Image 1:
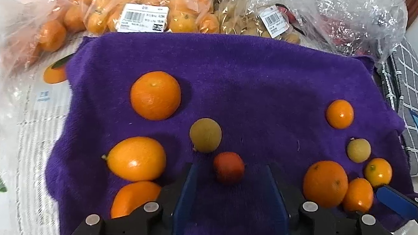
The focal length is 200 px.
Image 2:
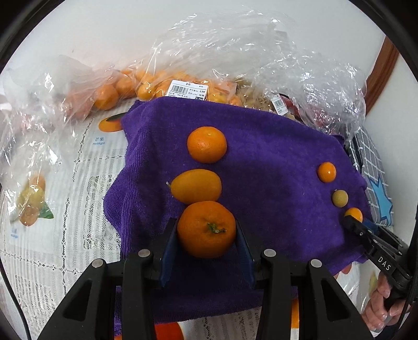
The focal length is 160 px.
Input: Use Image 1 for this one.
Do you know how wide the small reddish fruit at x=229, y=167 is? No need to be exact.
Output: That'd be about 0.02 m.
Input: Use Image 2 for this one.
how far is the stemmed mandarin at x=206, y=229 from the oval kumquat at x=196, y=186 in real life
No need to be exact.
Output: They're about 0.04 m apart.
